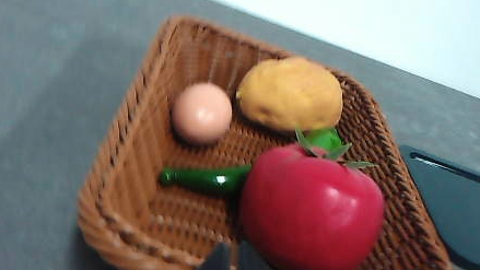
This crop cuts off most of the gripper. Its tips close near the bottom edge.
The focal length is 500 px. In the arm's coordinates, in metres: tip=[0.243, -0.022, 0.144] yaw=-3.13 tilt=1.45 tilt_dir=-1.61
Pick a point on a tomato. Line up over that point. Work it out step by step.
Tomato: pixel (313, 209)
Going straight down, the gripper lands: below the image
Error right in the image ≈ 0.059 m
Error up in the image ≈ 0.108 m
Image right, in the arm's axes = (cos(yaw), sin(yaw)) = (cos(-3.13), sin(-3.13)) = (-1.000, -0.012)
Image up, in the arm's axes = (-sin(yaw), cos(yaw)) = (0.012, -1.000)
Move = error right · image right + error up · image up = 0.059 · (-1.000, -0.012) + 0.108 · (0.012, -1.000) = (-0.058, -0.109) m
Target = tip + move = (0.243, -0.022) + (-0.058, -0.109) = (0.185, -0.131) m
Distance to move = √((-0.058)² + (-0.109)²) = 0.123 m
Lined up already (within 0.02 m)? 0.123 ≥ 0.02, so no
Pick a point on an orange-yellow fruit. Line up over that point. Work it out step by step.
Orange-yellow fruit: pixel (291, 94)
Going straight down, the gripper lands: below the image
Error right in the image ≈ 0.064 m
Error up in the image ≈ 0.260 m
Image right, in the arm's axes = (cos(yaw), sin(yaw)) = (cos(-3.13), sin(-3.13)) = (-1.000, -0.012)
Image up, in the arm's axes = (-sin(yaw), cos(yaw)) = (0.012, -1.000)
Move = error right · image right + error up · image up = 0.064 · (-1.000, -0.012) + 0.260 · (0.012, -1.000) = (-0.061, -0.261) m
Target = tip + move = (0.243, -0.022) + (-0.061, -0.261) = (0.182, -0.283) m
Distance to move = √((-0.061)² + (-0.261)²) = 0.268 m
Lined up already (within 0.02 m)? 0.268 ≥ 0.02, so no
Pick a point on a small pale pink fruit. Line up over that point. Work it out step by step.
Small pale pink fruit: pixel (201, 112)
Going straight down, the gripper lands: below the image
Error right in the image ≈ -0.001 m
Error up in the image ≈ 0.215 m
Image right, in the arm's axes = (cos(yaw), sin(yaw)) = (cos(-3.13), sin(-3.13)) = (-1.000, -0.012)
Image up, in the arm's axes = (-sin(yaw), cos(yaw)) = (0.012, -1.000)
Move = error right · image right + error up · image up = -0.001 · (-1.000, -0.012) + 0.215 · (0.012, -1.000) = (0.004, -0.215) m
Target = tip + move = (0.243, -0.022) + (0.004, -0.215) = (0.247, -0.237) m
Distance to move = √(0.004² + (-0.215)²) = 0.215 m
Lined up already (within 0.02 m)? 0.215 ≥ 0.02, so no
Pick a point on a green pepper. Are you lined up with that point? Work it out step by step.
Green pepper: pixel (205, 178)
Going straight down, the gripper lands: below the image
Error right in the image ≈ 0.013 m
Error up in the image ≈ 0.168 m
Image right, in the arm's axes = (cos(yaw), sin(yaw)) = (cos(-3.13), sin(-3.13)) = (-1.000, -0.012)
Image up, in the arm's axes = (-sin(yaw), cos(yaw)) = (0.012, -1.000)
Move = error right · image right + error up · image up = 0.013 · (-1.000, -0.012) + 0.168 · (0.012, -1.000) = (-0.011, -0.168) m
Target = tip + move = (0.243, -0.022) + (-0.011, -0.168) = (0.232, -0.190) m
Distance to move = √((-0.011)² + (-0.168)²) = 0.168 m
Lined up (within 0.02 m)? 0.168 ≥ 0.02, so no
